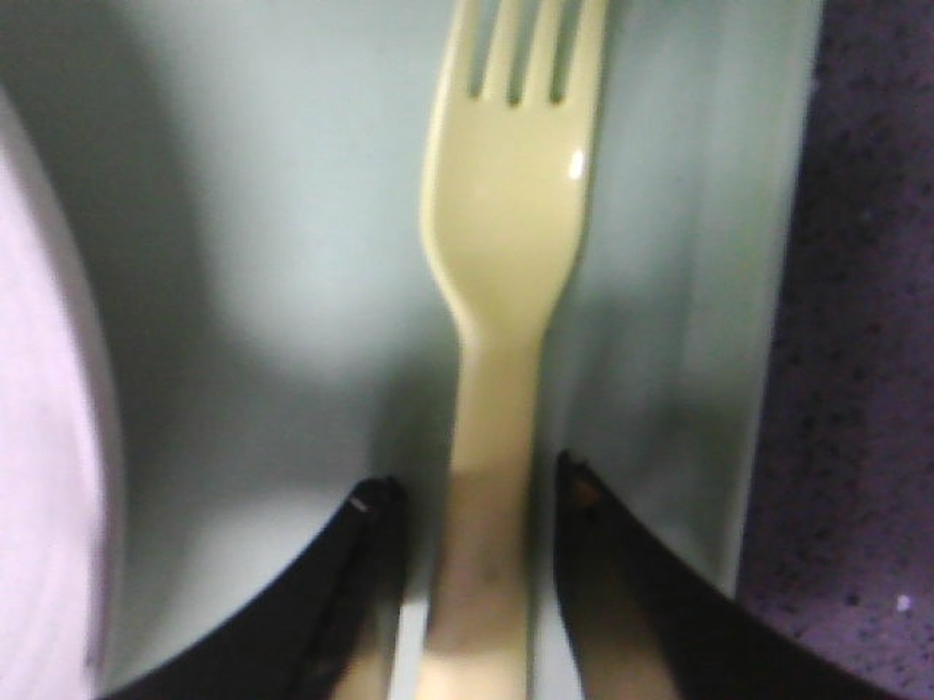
Prompt: Which half of a non-mirrored copy of this photo contains the part of the plate seen at (231, 145), right or left?
Response: left

Prompt: Measuring sideways from the plate seen at (231, 145), which edge of the frame, left or right, could a ruler reach only in the longest distance?
Response: right

